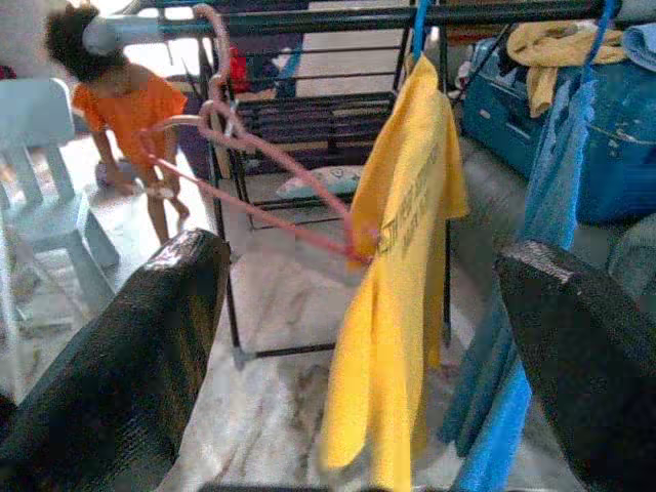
Out of pixel (587, 401) and pixel (626, 154), the one further from the camera is pixel (626, 154).
Pixel (155, 458) has a depth from the camera of 6.9 cm.
The distance between the camera and pixel (521, 51) comes out to 91.6 cm.
